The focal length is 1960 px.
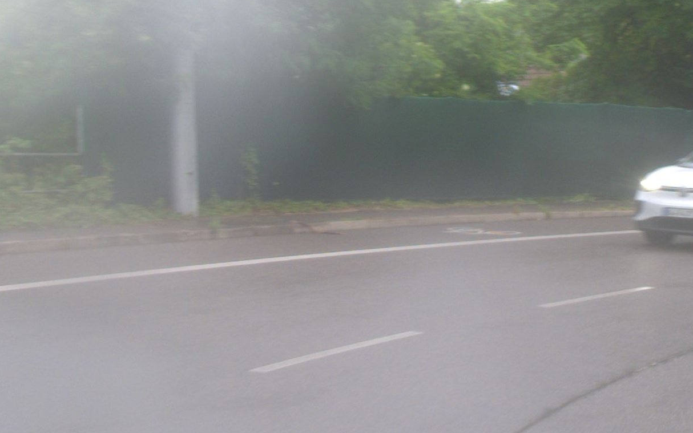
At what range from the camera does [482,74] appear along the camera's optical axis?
34.4 m

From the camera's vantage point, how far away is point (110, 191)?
24656 mm

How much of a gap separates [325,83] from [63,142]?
5.55m

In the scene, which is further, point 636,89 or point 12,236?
point 636,89

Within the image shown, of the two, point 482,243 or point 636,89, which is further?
point 636,89

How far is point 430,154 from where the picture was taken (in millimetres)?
31745

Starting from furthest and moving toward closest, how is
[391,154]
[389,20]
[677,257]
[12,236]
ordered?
[391,154], [389,20], [677,257], [12,236]

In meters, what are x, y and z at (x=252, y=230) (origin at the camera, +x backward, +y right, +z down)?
(-25.15, -1.22, 0.18)

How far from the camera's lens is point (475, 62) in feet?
110

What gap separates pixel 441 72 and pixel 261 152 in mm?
3616

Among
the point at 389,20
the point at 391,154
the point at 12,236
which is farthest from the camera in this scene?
the point at 391,154

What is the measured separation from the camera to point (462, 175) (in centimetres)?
3267

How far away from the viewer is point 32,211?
23525 millimetres

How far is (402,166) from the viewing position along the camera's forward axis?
102 ft

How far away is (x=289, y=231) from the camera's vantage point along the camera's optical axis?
25827mm

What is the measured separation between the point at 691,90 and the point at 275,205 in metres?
19.5

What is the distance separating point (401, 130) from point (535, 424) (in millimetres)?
20426

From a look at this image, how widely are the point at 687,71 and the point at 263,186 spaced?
1904 cm

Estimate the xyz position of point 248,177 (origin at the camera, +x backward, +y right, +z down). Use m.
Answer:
(-27.73, -1.40, -0.55)

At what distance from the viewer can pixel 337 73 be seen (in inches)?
1170

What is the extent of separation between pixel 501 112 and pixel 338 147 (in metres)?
4.47

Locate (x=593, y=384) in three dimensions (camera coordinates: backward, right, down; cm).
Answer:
(-1269, 159, 108)
